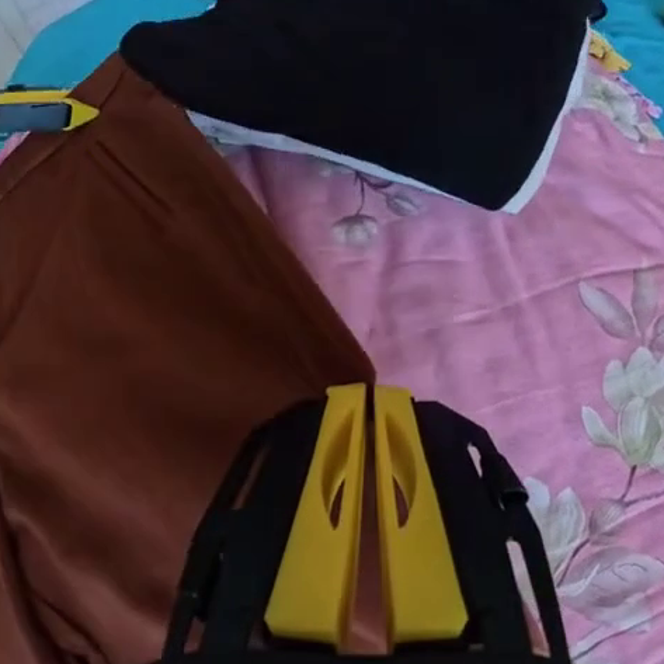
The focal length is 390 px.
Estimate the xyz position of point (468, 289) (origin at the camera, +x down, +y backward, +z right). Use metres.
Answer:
(-0.028, -0.235, 0.084)

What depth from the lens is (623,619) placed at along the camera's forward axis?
0.16 m

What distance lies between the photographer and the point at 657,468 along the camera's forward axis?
18.3 centimetres

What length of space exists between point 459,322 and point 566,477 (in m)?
0.11

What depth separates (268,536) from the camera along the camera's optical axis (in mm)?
70

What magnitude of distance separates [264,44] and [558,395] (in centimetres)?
28.7

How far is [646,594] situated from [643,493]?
6.8 centimetres

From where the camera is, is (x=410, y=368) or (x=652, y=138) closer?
(x=410, y=368)

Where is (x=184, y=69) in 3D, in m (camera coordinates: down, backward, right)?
(-0.188, -0.240, -0.106)

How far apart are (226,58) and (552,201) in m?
0.24

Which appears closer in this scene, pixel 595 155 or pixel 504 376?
pixel 504 376

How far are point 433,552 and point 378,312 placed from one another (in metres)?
0.18

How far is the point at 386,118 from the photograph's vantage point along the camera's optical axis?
0.713 feet

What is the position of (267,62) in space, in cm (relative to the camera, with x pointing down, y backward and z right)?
(-17.5, -22.5, -4.4)

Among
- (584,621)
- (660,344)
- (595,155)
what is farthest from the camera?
(595,155)

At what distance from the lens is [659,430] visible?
0.19m

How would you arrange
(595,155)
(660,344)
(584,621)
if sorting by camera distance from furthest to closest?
(595,155) > (660,344) > (584,621)

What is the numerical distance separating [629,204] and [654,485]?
209 mm

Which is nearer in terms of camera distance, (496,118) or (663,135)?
(496,118)

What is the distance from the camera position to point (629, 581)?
0.16 metres

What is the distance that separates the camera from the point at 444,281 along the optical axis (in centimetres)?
23.8

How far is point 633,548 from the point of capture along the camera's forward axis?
171 mm

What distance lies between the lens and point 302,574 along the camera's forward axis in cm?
6.2
